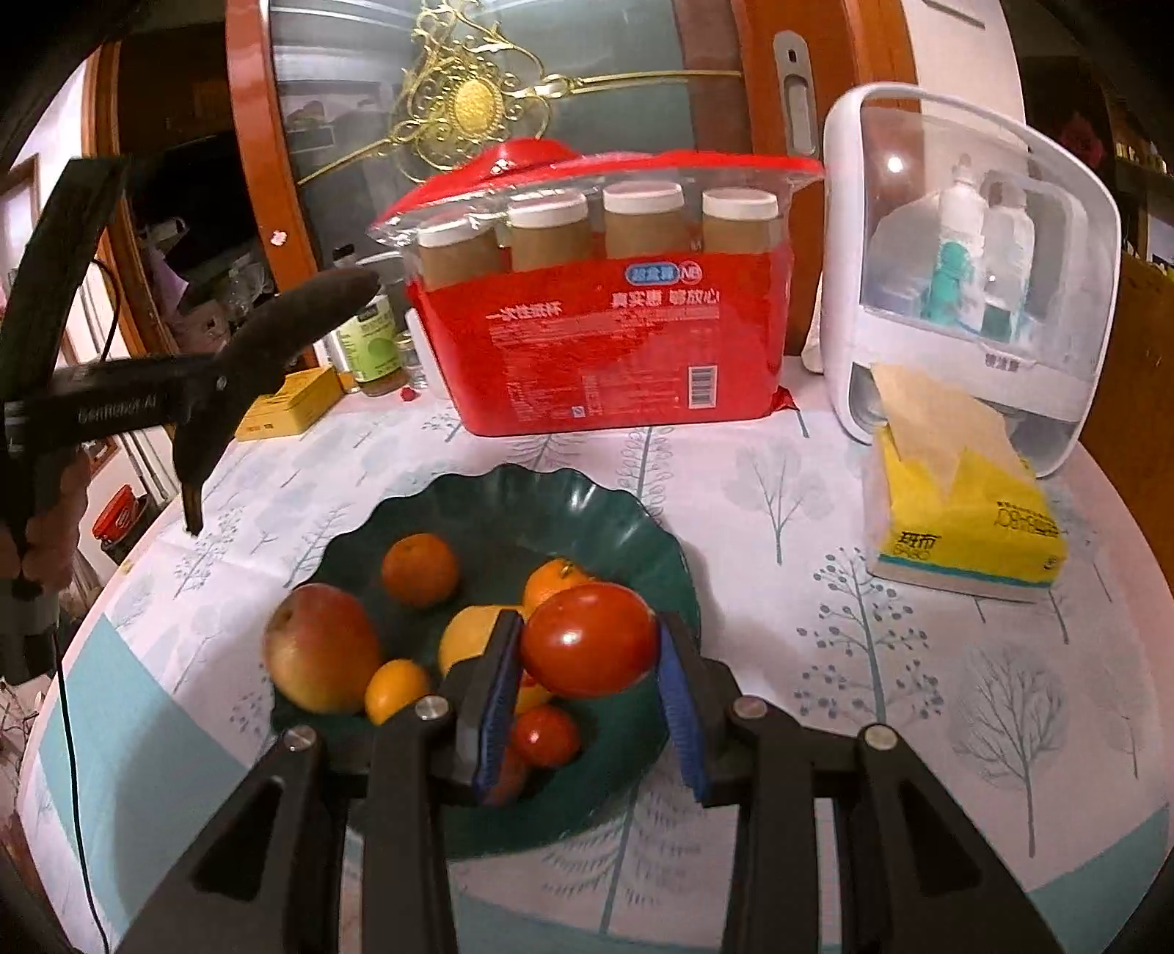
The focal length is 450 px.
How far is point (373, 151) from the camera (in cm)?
40.5
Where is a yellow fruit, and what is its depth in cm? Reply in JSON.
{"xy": [401, 680], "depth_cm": 18.5}
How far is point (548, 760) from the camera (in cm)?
16.1
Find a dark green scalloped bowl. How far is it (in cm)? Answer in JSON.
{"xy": [511, 518], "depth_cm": 29.3}
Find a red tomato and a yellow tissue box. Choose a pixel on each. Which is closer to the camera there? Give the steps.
Red tomato: pixel (588, 641), depth ≈ 9.8 cm
Yellow tissue box: pixel (287, 412), depth ≈ 46.6 cm
Depths: 9.8 < 46.6
Closer to the camera: red tomato
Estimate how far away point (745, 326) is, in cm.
29.4
